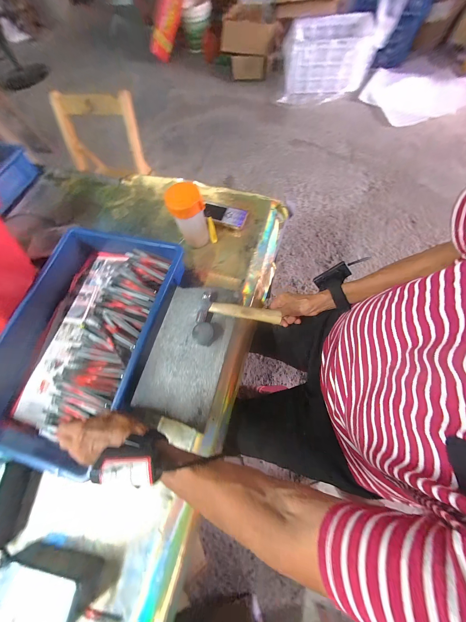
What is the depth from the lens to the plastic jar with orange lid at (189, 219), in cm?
47.7
